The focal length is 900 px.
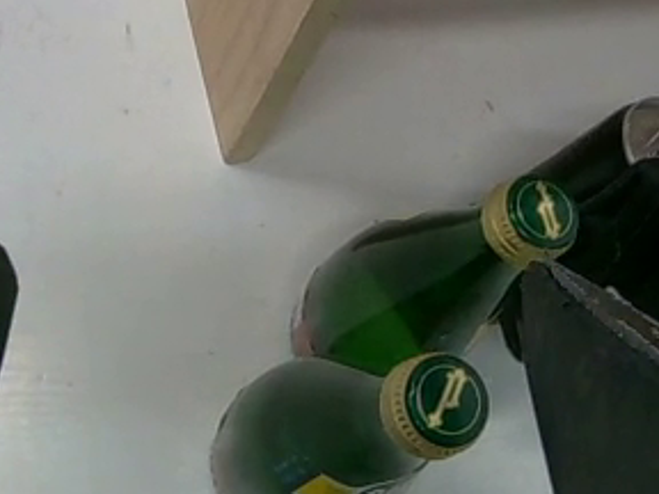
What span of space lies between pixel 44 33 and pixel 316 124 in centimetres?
14.8

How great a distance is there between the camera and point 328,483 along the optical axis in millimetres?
302

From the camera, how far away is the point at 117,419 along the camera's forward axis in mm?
400

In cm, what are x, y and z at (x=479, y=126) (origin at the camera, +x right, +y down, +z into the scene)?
(8.4, -6.9, 50.6)

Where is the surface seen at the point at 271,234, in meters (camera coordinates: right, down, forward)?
(-0.029, -0.007, 0.448)

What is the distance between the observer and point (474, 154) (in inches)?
19.65

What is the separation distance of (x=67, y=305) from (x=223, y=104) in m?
0.121

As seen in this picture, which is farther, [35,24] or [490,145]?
[490,145]

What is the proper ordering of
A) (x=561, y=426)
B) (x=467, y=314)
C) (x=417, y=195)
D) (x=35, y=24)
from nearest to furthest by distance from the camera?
(x=561, y=426) → (x=467, y=314) → (x=35, y=24) → (x=417, y=195)

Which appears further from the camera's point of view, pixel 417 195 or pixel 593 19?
pixel 593 19

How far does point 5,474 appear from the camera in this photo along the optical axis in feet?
1.246

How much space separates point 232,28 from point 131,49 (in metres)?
0.077

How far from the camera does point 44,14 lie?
44.4 cm

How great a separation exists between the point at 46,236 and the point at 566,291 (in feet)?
1.076

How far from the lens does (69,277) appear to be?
41.1 centimetres

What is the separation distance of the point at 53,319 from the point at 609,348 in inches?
13.16

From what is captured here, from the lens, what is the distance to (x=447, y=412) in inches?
9.75

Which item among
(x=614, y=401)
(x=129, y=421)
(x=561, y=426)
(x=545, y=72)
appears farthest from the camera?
(x=545, y=72)

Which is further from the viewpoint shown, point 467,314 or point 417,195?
point 417,195

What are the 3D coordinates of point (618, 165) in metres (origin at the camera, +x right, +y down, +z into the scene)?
(0.112, -0.032, 0.349)

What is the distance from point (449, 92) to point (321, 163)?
0.093 m

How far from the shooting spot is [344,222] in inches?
18.20

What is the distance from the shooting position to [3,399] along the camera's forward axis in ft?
1.272
